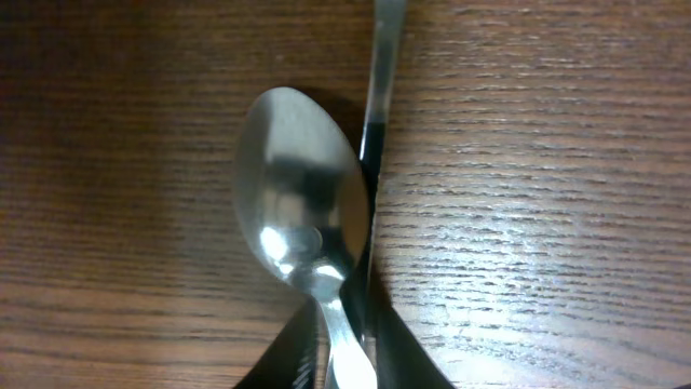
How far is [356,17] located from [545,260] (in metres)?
0.072

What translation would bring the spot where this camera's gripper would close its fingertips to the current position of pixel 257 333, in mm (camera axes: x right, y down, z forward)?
(-24, 5, 6)

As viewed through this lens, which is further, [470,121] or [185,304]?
[185,304]

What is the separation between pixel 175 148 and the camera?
0.258 feet

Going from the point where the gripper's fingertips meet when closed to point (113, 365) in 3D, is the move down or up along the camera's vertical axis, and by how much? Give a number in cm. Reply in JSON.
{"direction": "down", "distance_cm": 1.9}

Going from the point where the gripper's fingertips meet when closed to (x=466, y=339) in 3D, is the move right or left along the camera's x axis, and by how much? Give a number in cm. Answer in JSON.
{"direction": "right", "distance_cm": 3.5}

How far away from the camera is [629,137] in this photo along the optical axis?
74 mm

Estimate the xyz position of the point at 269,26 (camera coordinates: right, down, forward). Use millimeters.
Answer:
(-14, -32, 68)

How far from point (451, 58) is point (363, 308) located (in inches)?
2.54

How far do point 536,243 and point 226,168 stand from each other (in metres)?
0.076

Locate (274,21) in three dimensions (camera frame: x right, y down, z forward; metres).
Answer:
(-0.013, -0.033, 0.067)

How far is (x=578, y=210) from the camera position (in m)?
0.081

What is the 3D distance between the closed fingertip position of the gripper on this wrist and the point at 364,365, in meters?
0.015

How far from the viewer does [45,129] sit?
0.078m

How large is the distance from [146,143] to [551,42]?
8.7 centimetres

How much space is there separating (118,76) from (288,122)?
3.7 cm

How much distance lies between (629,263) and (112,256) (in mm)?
132

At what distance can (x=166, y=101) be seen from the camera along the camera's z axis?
7.4 cm

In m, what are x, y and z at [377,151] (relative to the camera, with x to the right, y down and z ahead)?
(0.008, -0.009, 0.077)

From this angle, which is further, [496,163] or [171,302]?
[171,302]

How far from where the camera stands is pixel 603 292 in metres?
0.090

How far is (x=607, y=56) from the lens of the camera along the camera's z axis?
0.067 metres

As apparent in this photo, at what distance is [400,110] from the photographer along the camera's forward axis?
2.88 inches

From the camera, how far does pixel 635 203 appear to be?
0.080 m
